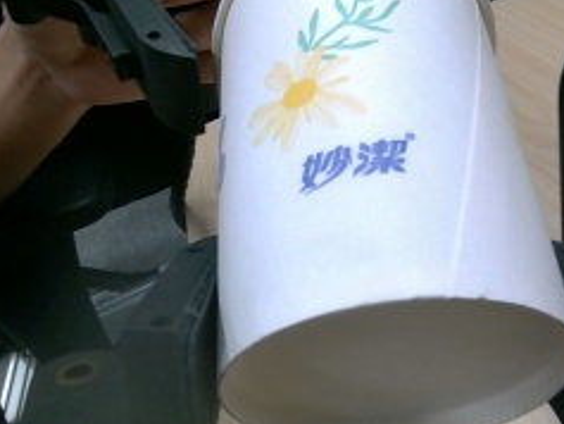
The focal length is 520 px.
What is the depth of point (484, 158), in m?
0.067
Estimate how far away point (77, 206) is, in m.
0.388
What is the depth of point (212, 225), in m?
0.366
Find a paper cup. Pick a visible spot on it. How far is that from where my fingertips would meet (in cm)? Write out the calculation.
Where the fingertips would meet: pixel (370, 270), depth: about 11.2 cm
Paper cup: pixel (403, 341), depth: about 6.4 cm
Ahead = object depth - fingertip depth = 6.4 - 11.2 = -4.8 cm
Right of the fingertips: about 0.0 cm
Down from the fingertips: about 0.6 cm
Distance = sqrt(ahead^2 + right^2 + down^2) = sqrt((-4.8)^2 + 0.0^2 + 0.6^2) = 4.8 cm
